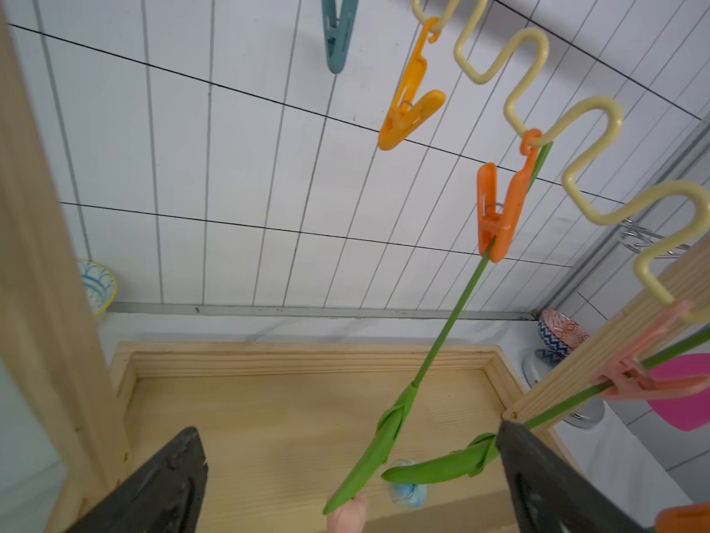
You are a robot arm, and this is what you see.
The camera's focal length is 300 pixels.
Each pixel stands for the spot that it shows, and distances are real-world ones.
As the crow flies, the spot at x=309, y=114 to the spot at x=266, y=484 is 37.5 cm.
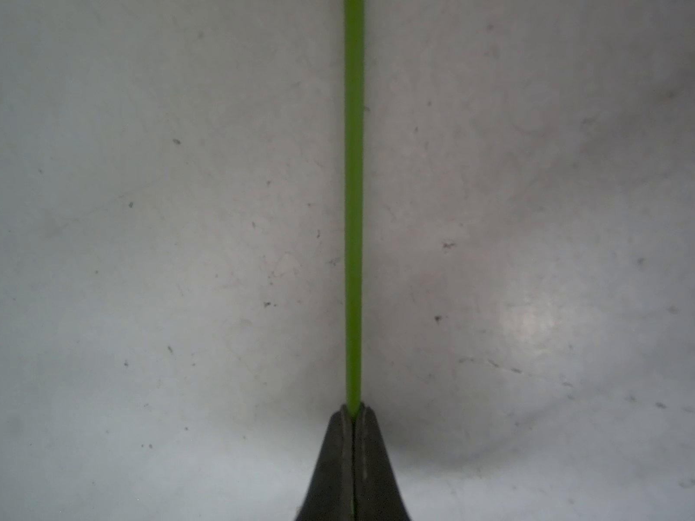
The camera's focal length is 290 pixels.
As the crow flies, the spot at x=415, y=78 to the spot at x=283, y=441 is 11.6 cm.
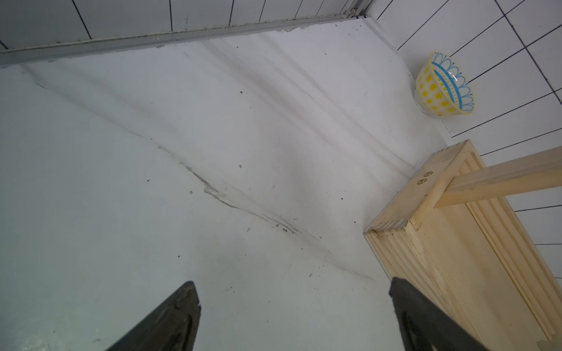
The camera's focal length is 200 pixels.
As the crow flies, the spot at x=142, y=185 to the spot at x=409, y=139 is 36.2 cm.
